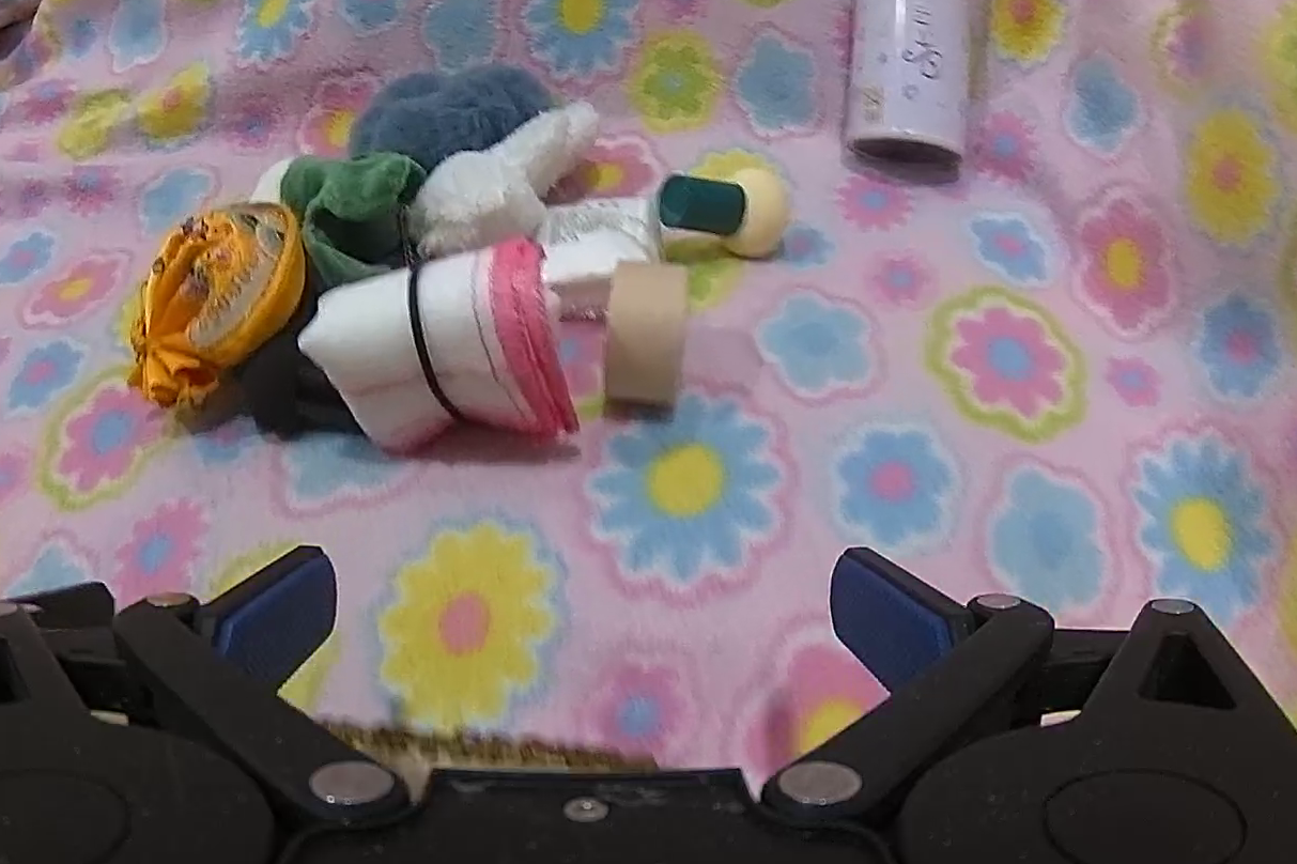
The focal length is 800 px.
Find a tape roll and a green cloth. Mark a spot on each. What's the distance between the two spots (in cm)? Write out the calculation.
Tape roll: pixel (646, 335), depth ≈ 25.8 cm
Green cloth: pixel (357, 201), depth ≈ 30.7 cm
Gap in the image plane ≈ 12.4 cm
Depth gap = 30.7 - 25.8 = 4.9 cm
Straight-line distance = √(gap in the image plane² + depth gap²) = √(12.4² + 4.9²) = 13.3 cm
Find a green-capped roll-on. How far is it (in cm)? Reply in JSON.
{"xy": [726, 206], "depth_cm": 32.6}
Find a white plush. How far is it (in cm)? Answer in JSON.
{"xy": [507, 174], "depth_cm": 31.8}
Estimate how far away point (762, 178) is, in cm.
33.2
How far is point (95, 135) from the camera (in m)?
0.422
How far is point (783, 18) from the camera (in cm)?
39.5
